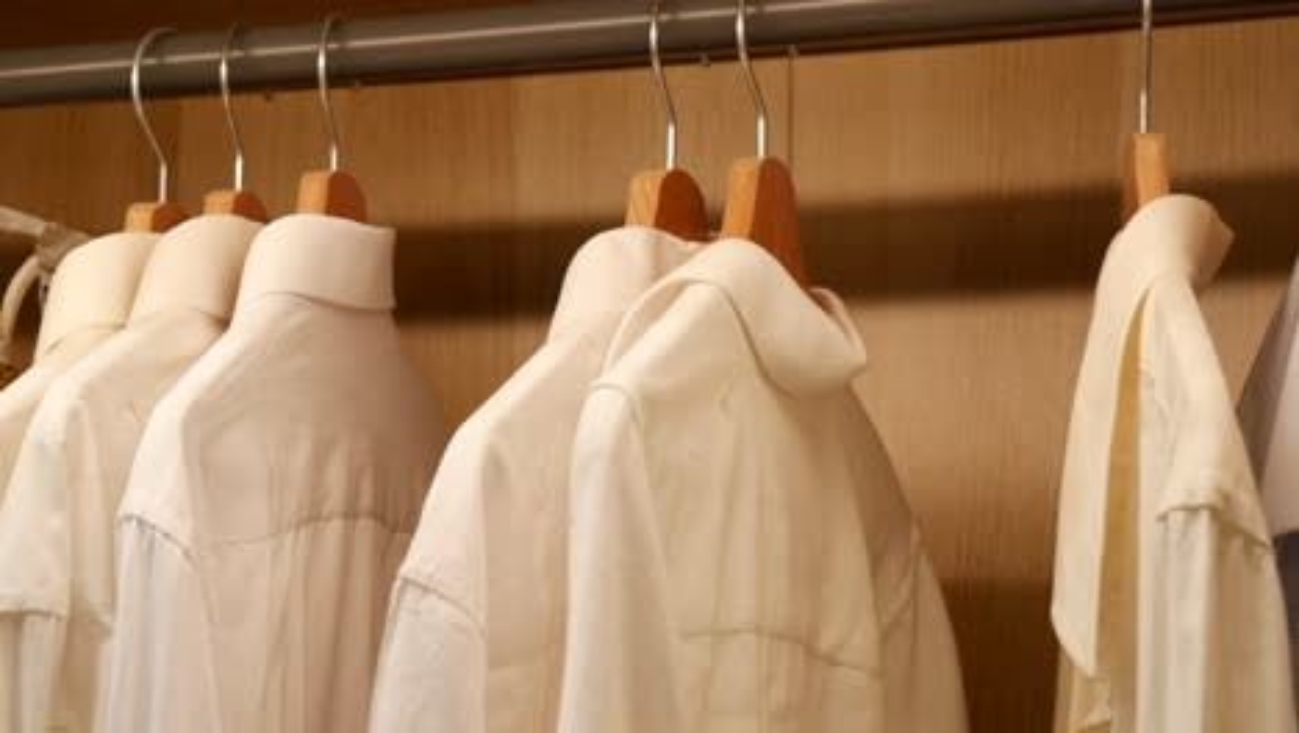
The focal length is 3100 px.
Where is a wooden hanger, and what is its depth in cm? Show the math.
Position in the image: (159, 206)
Edge pixels: (145, 34), (156, 231)
Apparent size = sqrt((156 - 145)**2 + (231 - 34)**2) = 197 px
Physical size ~ 10.0 cm
Depth = focal length * physical size / apparent size = 3100 * 10.0 / 197 = 157.4 cm
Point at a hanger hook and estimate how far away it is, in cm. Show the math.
Position in the image: (140, 106)
Edge pixels: (145, 34), (159, 201)
Apparent size = sqrt((159 - 145)**2 + (201 - 34)**2) = 168 px
Physical size ~ 8.5 cm
Depth = focal length * physical size / apparent size = 3100 * 8.5 / 168 = 156.8 cm
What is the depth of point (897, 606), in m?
1.500
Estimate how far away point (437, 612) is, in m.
1.323
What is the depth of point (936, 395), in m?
1.688
